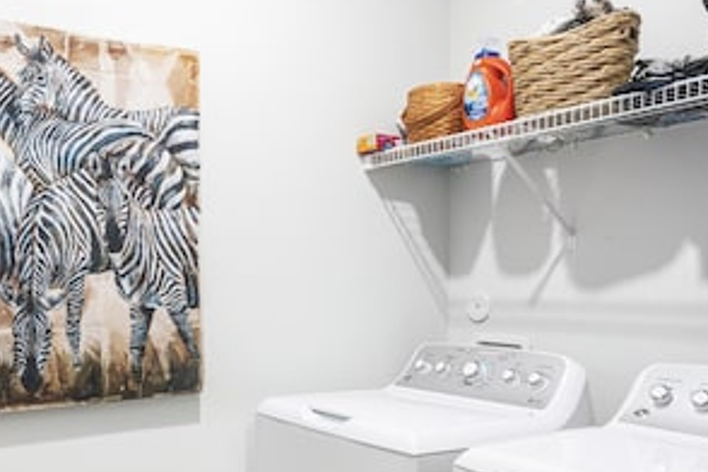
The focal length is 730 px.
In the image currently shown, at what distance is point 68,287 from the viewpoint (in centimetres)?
178

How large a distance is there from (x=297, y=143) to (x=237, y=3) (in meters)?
0.45

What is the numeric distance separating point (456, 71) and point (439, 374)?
3.71ft

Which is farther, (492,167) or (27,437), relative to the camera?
(492,167)

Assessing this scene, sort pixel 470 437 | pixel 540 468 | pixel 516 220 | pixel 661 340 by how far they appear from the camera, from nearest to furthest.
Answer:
pixel 540 468 < pixel 470 437 < pixel 661 340 < pixel 516 220

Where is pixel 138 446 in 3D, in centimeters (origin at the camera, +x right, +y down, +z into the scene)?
(-60, 59, 192)

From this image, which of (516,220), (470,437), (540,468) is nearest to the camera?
(540,468)

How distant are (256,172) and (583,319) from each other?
1.06m

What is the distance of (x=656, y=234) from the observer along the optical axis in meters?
2.12

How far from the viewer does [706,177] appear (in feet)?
6.67

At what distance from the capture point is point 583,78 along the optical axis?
6.24ft

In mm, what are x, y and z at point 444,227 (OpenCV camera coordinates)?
(304, -22, 2697)

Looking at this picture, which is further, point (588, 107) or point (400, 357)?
point (400, 357)

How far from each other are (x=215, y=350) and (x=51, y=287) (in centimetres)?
54

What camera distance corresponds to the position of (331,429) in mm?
1769

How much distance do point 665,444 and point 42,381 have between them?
1.43 metres

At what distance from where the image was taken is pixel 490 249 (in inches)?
100

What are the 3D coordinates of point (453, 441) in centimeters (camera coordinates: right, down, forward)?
(21, 46, 163)

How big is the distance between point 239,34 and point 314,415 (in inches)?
45.2

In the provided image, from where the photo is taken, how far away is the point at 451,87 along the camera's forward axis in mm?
2304

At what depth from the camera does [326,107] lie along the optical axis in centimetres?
240

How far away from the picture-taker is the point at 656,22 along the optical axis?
217 centimetres
